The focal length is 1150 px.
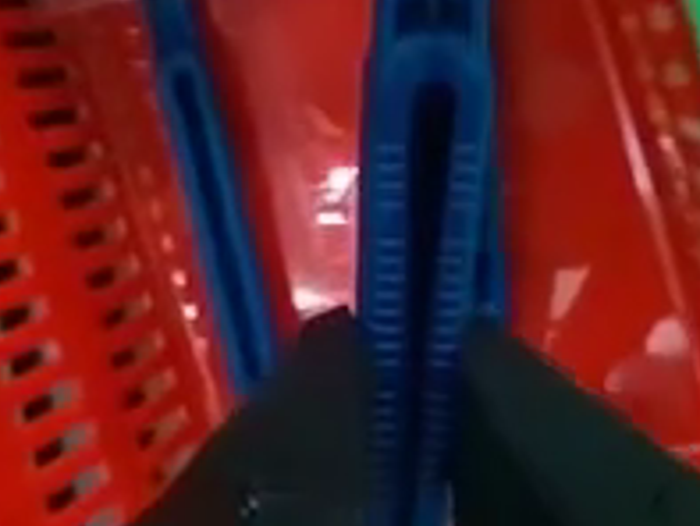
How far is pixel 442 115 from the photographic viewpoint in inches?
3.76

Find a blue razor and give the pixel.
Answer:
[442,76]

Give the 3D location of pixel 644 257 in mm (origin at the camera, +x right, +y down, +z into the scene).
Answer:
(46, -1, 185)

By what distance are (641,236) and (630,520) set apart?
0.390 ft

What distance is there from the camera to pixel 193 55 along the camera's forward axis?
0.189 meters

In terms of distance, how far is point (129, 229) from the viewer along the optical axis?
20.1 cm

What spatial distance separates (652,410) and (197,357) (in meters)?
0.077

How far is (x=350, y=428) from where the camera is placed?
0.273 feet

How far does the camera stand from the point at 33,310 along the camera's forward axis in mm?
176

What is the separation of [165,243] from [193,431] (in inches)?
1.30

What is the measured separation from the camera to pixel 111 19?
19.4 cm

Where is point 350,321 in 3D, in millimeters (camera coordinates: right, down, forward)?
(0, 5, 103)

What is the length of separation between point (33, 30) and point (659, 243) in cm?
10.9

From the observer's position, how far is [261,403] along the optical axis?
0.086 m

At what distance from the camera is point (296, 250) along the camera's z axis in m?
0.197
